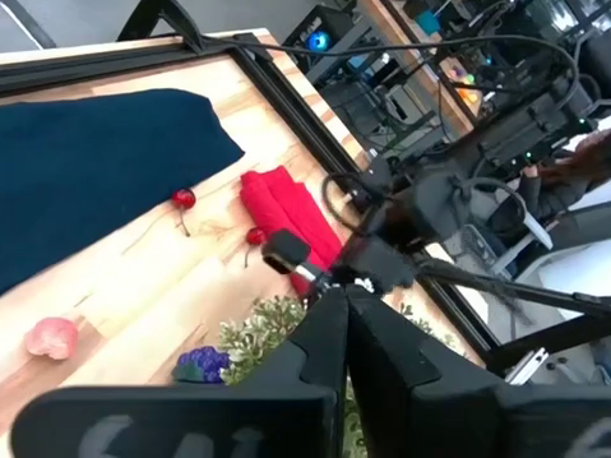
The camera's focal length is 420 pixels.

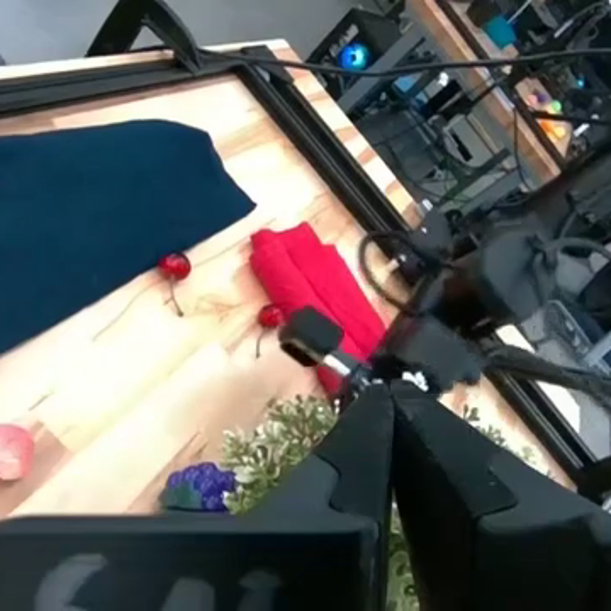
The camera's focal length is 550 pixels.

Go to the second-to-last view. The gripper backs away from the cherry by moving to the right.
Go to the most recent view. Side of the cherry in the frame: left.
